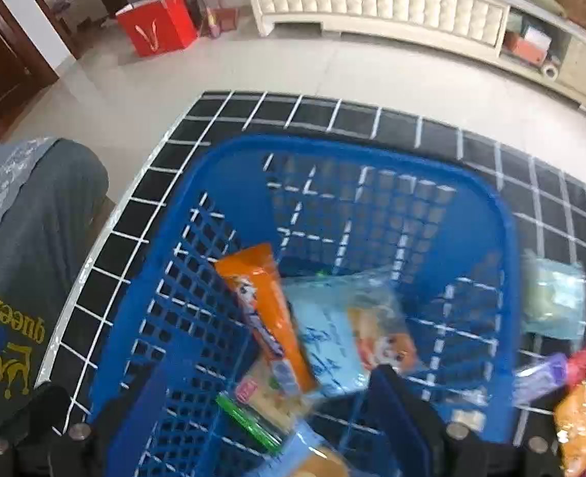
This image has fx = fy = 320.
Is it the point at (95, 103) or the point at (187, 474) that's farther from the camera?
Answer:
point at (95, 103)
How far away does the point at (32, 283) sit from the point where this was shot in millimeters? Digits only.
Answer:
420
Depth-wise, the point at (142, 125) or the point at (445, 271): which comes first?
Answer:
point at (445, 271)
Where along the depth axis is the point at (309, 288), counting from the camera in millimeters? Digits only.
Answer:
207
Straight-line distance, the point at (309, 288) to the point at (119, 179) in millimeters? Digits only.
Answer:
1074
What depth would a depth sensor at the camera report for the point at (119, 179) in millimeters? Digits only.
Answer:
1025
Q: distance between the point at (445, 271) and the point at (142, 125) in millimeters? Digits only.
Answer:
1321
